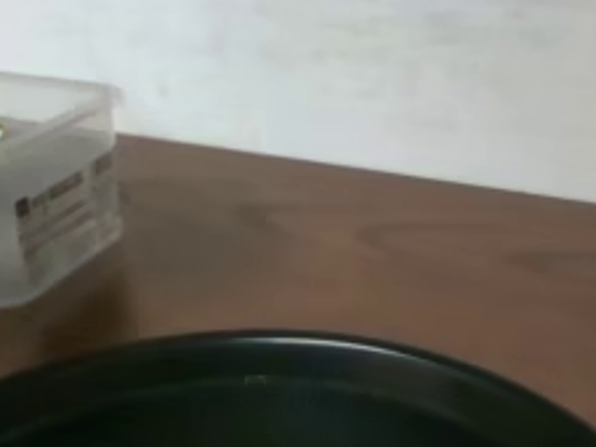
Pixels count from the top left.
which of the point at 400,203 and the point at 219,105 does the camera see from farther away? The point at 219,105
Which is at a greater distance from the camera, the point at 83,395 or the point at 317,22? The point at 317,22
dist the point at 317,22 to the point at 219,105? 117 mm
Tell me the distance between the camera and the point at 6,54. 803 mm
